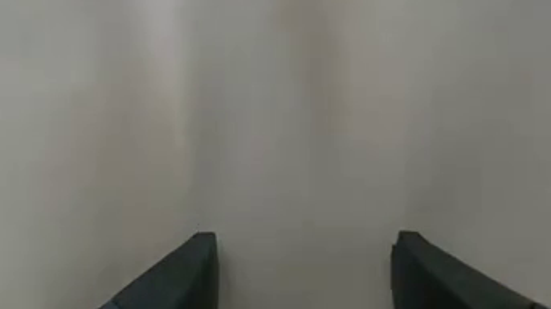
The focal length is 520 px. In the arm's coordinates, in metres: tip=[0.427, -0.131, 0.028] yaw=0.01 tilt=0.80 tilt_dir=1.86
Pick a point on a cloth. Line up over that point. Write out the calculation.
Cloth: pixel (302, 65)
Where the gripper would land: (312, 264)
Offset right in the picture ≈ 0.001 m
Offset up in the picture ≈ 0.045 m
Picture right, in the arm's axes = (cos(yaw), sin(yaw)) = (cos(0.01), sin(0.01)) = (1.000, 0.010)
Picture up, in the arm's axes = (-sin(yaw), cos(yaw)) = (-0.010, 1.000)
Move = offset right × picture right + offset up × picture up = 0.001 × (1.000, 0.010) + 0.045 × (-0.010, 1.000) = (0.001, 0.045) m
Target = tip + move = (0.427, -0.131) + (0.001, 0.045) = (0.428, -0.086) m
Distance to move = √(0.001² + 0.045²) = 0.045 m
Lined up to begin with (within 0.02 m)? 0.045 ≥ 0.02, so no
